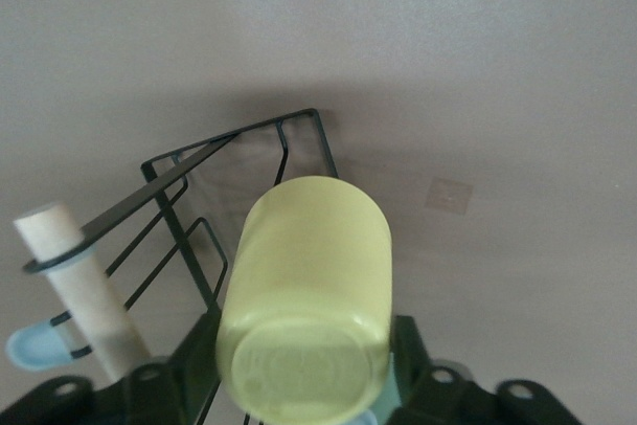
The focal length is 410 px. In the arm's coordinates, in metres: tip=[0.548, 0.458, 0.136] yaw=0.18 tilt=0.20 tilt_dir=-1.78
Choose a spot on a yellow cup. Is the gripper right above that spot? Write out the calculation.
Yellow cup: pixel (303, 349)
Spot straight below the gripper: (310, 333)
Error right in the image ≈ 0.003 m
Error up in the image ≈ 0.020 m, after correcting for the viewing angle (in raw pixels, the point is below the landing spot)
Image right, in the arm's axes = (cos(yaw), sin(yaw)) = (cos(0.18), sin(0.18)) = (0.984, 0.179)
Image up, in the arm's axes = (-sin(yaw), cos(yaw)) = (-0.179, 0.984)
Move = error right × image right + error up × image up = 0.003 × (0.984, 0.179) + 0.020 × (-0.179, 0.984) = (-0.001, 0.020) m
New position = tip + move = (0.548, 0.458) + (-0.001, 0.020) = (0.547, 0.478) m
Length of the move = √((-0.001)² + 0.020²) = 0.02002 m
Lined up (within 0.02 m)? 0.02002 ≥ 0.02, so no
